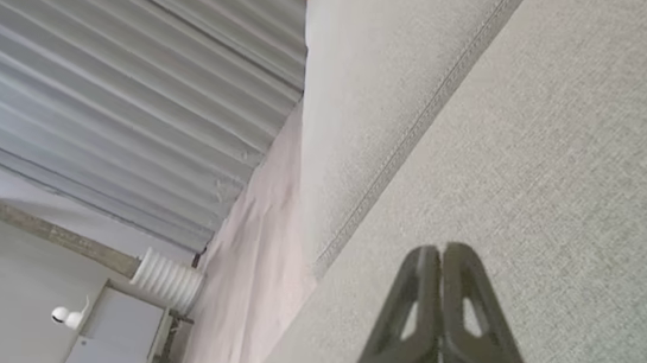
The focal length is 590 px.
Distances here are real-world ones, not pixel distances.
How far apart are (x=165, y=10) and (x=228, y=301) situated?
73.40 inches

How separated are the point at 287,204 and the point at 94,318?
1091 millimetres

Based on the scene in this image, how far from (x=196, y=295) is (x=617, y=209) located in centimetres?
349.6

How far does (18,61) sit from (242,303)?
2.29 metres

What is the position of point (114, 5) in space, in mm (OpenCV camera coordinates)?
(-1159, -993, 3663)

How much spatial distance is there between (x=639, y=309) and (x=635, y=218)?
1.31 inches

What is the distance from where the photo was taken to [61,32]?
12.267 feet

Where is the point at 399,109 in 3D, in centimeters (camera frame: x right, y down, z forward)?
(8.0, -7.5, 62.1)

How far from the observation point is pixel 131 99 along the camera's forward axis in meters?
3.90

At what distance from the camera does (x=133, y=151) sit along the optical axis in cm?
405.9

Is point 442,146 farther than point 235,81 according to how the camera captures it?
No

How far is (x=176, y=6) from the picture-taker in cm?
365.7

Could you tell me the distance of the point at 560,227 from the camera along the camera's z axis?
21.2 cm

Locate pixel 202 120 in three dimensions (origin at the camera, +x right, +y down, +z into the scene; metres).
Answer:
(-0.743, -0.378, 3.955)

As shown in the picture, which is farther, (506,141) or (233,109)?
(233,109)

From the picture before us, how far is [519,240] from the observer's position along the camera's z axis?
0.23 metres

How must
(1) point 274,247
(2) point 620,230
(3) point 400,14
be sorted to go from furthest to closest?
(1) point 274,247
(3) point 400,14
(2) point 620,230

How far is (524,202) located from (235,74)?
369.2 centimetres

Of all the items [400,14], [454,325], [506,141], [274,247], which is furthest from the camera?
[274,247]

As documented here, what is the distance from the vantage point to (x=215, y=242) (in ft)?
13.23

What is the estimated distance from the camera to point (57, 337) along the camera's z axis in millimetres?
3100

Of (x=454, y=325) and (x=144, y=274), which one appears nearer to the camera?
(x=454, y=325)

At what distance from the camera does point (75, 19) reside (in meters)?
3.71
